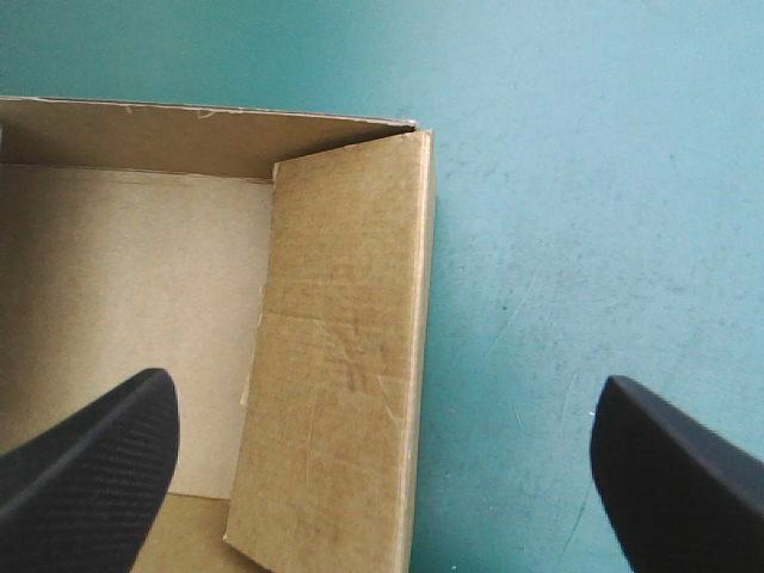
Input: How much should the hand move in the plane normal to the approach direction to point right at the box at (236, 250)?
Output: Left: 8.2 cm; down: 3.9 cm.
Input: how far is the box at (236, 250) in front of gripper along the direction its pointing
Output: 20.7 cm.
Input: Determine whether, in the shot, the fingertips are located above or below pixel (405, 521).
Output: Above.
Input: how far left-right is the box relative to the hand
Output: Left: 8.2 cm.
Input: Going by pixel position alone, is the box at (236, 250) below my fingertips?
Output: No.
